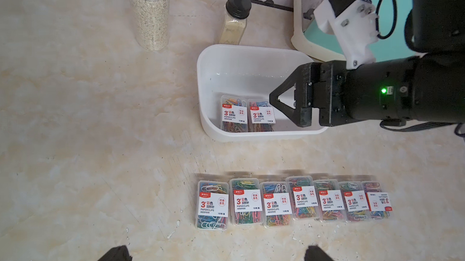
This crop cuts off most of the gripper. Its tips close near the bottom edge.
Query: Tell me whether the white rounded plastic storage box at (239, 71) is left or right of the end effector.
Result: Right
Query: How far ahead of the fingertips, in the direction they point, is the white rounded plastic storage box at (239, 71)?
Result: 367 millimetres
